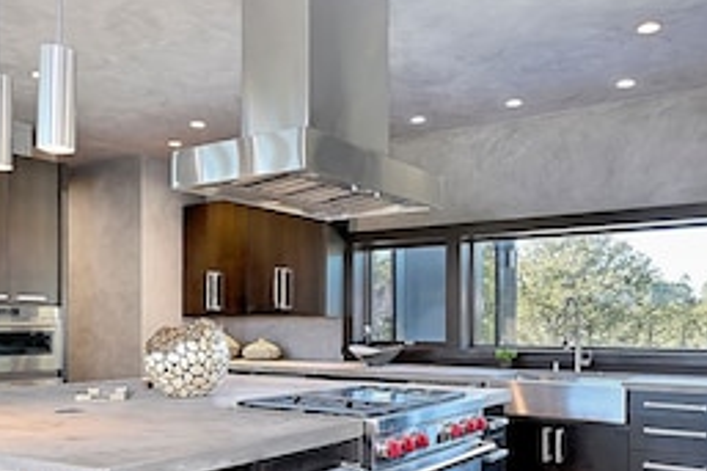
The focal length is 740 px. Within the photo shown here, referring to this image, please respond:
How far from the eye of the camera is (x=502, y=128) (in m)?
5.48

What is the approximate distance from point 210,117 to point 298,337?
80.3 inches

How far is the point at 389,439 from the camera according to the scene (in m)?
2.40

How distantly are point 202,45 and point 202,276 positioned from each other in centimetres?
268

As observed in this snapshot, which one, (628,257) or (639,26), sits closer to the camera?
(639,26)

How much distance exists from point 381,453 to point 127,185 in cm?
466

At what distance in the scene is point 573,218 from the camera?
16.6 feet

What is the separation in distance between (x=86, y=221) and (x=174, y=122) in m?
1.74

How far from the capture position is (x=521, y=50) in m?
4.10

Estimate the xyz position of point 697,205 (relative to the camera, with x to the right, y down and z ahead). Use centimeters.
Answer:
(213, -16, 461)

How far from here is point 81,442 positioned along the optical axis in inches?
71.4

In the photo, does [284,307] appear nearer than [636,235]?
No

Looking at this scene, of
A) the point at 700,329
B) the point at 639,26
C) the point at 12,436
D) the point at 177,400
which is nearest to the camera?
the point at 12,436

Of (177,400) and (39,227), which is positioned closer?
(177,400)

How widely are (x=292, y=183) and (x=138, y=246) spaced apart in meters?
3.63

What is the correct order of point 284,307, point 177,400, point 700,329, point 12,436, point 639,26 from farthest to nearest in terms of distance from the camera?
point 284,307 > point 700,329 > point 639,26 > point 177,400 > point 12,436

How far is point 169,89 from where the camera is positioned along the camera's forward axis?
479 centimetres

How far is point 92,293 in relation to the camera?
6476 mm

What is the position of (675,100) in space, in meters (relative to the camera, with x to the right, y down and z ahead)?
(2.02, -0.81, 4.78)

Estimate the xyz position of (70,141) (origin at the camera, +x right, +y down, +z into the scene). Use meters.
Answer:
(-0.91, -0.28, 2.44)

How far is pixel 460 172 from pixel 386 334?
1.42m

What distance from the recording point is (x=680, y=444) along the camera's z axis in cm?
385

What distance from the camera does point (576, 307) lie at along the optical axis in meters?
5.04
